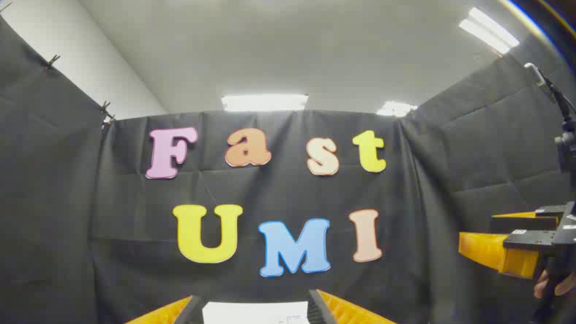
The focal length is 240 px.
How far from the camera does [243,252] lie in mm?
1067

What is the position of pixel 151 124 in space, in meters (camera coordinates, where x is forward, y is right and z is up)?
(1.253, -0.828, 0.291)

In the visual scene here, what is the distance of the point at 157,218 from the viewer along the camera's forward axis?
101.8cm

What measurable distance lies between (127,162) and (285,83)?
2.452 metres

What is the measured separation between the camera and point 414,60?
2.317 meters

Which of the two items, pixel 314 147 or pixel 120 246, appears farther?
pixel 314 147

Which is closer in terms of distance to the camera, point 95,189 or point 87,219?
point 87,219

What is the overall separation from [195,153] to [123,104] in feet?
5.550

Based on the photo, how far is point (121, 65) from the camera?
2.009 meters

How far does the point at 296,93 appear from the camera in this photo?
129.11 inches

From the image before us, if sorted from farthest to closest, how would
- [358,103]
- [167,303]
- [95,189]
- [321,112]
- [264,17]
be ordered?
[358,103] → [264,17] → [321,112] → [95,189] → [167,303]

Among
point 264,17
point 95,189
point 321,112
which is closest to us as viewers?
point 95,189

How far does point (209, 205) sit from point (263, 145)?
1.568 ft

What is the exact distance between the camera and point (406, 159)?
1.385m

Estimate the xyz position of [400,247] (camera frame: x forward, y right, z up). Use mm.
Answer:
(1190, 692, -540)

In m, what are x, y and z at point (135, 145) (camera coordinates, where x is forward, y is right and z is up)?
(1.163, -0.887, 0.143)

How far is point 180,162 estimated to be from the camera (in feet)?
3.879

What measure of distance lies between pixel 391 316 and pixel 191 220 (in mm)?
1328

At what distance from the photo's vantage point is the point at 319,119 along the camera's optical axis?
1.443 meters

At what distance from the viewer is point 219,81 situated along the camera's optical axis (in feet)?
9.493

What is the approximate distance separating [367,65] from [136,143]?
271.6 cm

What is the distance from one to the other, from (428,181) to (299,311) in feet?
3.463
